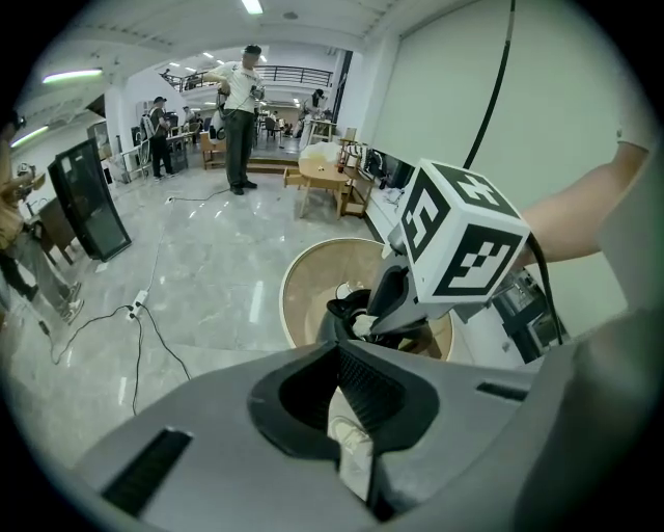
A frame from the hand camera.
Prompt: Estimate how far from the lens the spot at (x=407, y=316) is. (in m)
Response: 0.144 m.

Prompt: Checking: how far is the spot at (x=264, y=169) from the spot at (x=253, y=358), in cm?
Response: 309.0 cm.

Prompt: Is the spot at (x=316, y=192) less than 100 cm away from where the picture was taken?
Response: No.

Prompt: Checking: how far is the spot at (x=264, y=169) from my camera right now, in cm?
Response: 256.0 cm.

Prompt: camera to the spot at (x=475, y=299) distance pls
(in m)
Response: 0.089 m.

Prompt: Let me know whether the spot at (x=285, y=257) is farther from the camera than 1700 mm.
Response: No.

